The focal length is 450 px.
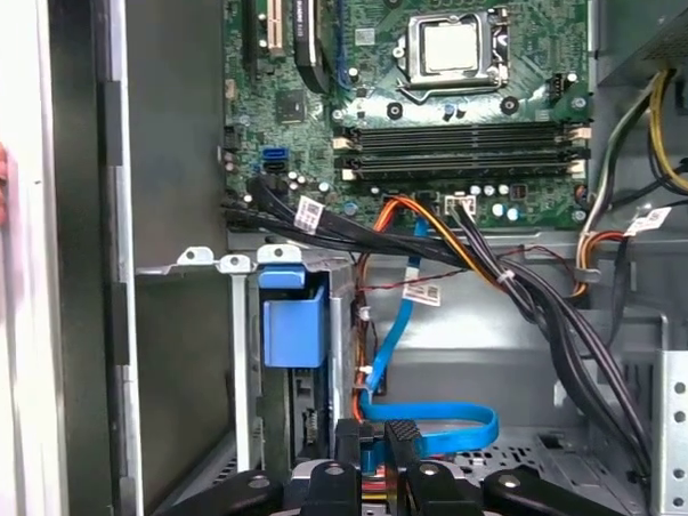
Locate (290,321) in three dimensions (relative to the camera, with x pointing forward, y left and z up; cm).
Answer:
(17.6, 2.1, -2.5)

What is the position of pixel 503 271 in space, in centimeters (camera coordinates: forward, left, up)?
(24.5, -8.7, -0.7)

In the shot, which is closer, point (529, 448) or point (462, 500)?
point (462, 500)

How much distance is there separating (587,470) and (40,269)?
1.402 feet

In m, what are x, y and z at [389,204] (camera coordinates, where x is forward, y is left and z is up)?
(0.278, -0.028, 0.032)

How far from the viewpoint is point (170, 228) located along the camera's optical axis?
9.55 inches

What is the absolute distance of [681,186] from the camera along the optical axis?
255 millimetres

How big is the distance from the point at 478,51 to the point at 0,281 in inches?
16.17

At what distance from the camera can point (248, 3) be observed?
1.024 ft

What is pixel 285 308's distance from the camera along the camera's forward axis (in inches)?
6.92

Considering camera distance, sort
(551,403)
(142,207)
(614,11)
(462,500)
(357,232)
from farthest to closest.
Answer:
(551,403), (614,11), (357,232), (142,207), (462,500)

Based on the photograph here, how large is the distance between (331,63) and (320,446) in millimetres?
221

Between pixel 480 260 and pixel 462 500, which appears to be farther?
pixel 480 260

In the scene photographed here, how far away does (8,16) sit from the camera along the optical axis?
36.7 centimetres

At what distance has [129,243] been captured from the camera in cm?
17.3

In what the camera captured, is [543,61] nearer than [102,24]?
No

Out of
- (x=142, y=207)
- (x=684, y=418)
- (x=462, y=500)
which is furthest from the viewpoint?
(x=142, y=207)

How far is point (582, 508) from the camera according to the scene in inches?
3.76

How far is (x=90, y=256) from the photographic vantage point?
16.7 centimetres

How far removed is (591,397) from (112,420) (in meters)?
0.20

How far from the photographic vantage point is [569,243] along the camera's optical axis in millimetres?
302

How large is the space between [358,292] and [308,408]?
0.285 feet
